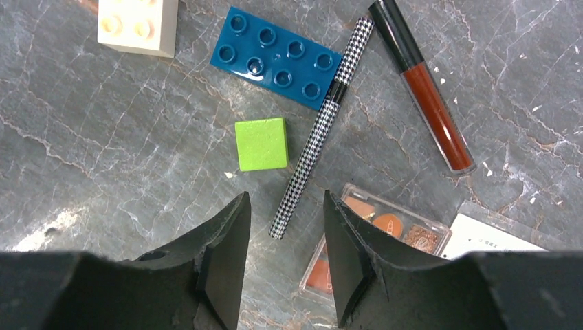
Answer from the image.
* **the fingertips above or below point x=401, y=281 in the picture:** above
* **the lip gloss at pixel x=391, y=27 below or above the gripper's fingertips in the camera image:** above
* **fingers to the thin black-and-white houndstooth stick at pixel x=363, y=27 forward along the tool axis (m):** 0.075
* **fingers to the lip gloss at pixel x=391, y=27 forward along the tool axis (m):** 0.069
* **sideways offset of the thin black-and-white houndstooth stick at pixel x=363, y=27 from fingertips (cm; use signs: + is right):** 4.1
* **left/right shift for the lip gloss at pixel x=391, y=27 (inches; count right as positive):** 2.1
